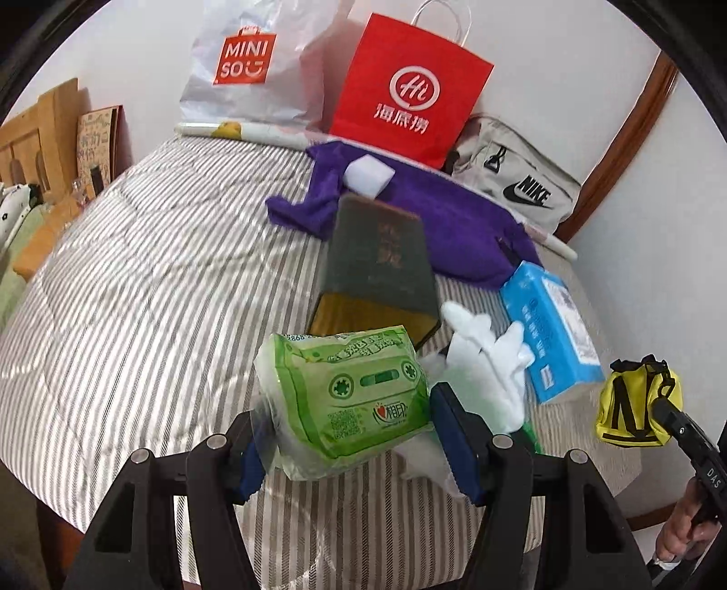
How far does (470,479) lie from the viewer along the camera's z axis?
0.067 metres

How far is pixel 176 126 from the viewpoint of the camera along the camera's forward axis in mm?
306

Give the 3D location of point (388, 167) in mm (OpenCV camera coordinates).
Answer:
(42, -211, 361)

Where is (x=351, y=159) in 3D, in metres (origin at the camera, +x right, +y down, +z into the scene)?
(-0.011, -0.217, 0.347)

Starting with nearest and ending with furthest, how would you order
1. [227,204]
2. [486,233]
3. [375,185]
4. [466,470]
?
[466,470] < [227,204] < [375,185] < [486,233]

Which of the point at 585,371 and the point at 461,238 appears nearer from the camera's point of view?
the point at 585,371

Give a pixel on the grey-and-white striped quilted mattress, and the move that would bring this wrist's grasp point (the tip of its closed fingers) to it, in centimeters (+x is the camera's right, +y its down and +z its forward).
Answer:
(150,291), offset (-16.4, -5.3, 4.4)

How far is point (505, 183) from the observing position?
455 millimetres

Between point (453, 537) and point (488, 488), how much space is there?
0.460 feet

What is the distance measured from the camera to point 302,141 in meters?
0.362

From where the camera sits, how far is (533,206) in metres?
0.476

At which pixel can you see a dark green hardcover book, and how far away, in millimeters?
(382, 268), 176 millimeters

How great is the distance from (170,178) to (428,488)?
0.421 meters

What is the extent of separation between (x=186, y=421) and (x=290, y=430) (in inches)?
4.04

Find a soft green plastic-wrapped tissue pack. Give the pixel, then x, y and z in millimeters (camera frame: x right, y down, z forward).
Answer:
(350, 400), at (-3, 30, 96)

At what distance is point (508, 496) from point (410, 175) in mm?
441

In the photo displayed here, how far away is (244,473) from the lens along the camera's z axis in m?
0.065

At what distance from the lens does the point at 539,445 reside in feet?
0.687

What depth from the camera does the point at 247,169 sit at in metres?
0.311

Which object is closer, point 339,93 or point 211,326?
point 211,326
